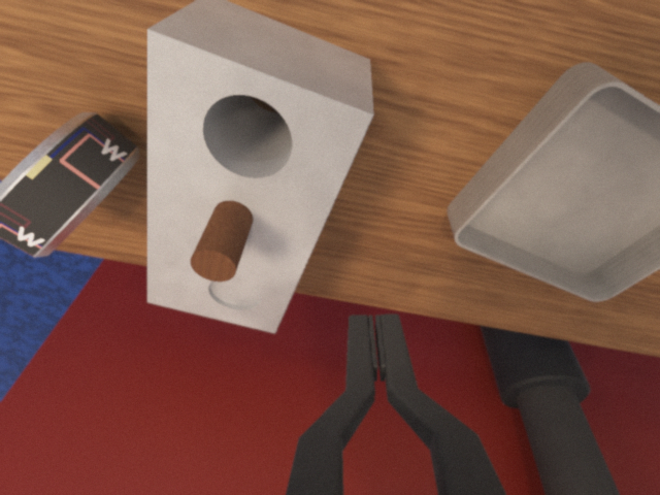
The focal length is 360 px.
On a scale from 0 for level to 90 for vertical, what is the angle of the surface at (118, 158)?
88°
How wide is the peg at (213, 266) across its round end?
0.020 meters
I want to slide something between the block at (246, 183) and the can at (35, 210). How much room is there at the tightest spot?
0.021 meters
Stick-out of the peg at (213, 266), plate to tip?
0.035 meters
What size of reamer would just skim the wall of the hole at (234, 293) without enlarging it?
0.033 meters
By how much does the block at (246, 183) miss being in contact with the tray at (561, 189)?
0.090 meters
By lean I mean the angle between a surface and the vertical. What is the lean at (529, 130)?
0°
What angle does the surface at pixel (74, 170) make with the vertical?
29°
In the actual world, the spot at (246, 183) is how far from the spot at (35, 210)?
0.104 meters
